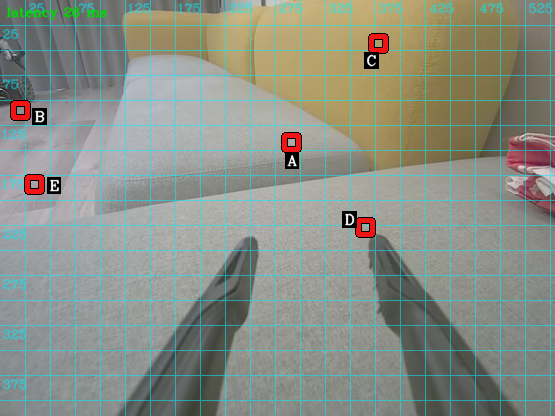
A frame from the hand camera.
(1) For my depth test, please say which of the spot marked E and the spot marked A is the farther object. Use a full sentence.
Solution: In this photo, of the spot marked E and the spot marked A, the more distant one is the spot marked E.
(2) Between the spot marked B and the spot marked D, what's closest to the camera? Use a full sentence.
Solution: The nearer to the camera, of the spot marked B and the spot marked D, is the spot marked D.
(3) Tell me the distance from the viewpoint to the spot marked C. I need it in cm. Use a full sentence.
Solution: The camera's distance to the spot marked C comes out to 62.8 centimeters.
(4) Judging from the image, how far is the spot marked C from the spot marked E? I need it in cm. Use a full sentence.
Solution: The segment joining the spot marked C and the spot marked E has a length of 138.2 centimeters.
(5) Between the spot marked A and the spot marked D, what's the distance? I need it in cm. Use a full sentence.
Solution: The straight-line distance between the spot marked A and the spot marked D is 37.9 centimeters.
